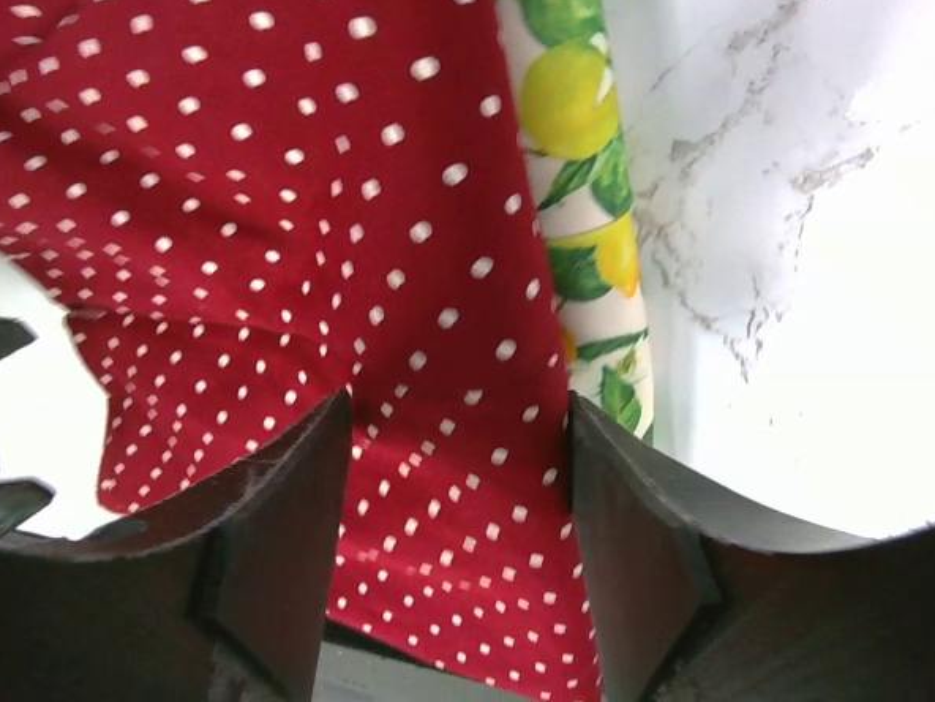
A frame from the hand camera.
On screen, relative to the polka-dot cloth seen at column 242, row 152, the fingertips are lower.
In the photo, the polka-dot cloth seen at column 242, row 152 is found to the left of the gripper.
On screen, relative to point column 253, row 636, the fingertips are higher.
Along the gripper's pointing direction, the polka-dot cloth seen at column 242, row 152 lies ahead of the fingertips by 50 mm.
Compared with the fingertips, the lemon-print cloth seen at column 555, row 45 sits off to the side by 20 mm to the right.
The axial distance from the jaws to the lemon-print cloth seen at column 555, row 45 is 36 mm.
